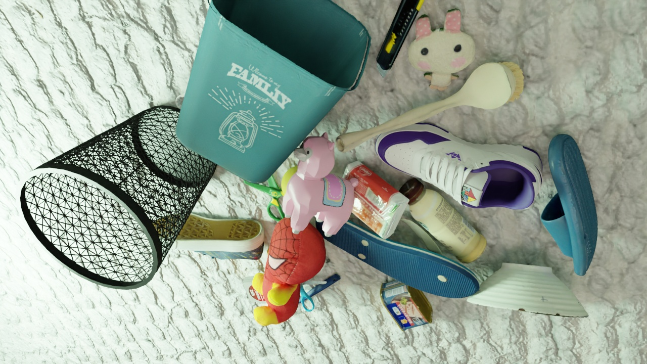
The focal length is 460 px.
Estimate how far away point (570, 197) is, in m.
0.635
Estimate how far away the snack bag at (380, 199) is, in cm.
74.2
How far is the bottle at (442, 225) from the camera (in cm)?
74.6
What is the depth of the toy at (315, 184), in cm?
70.1
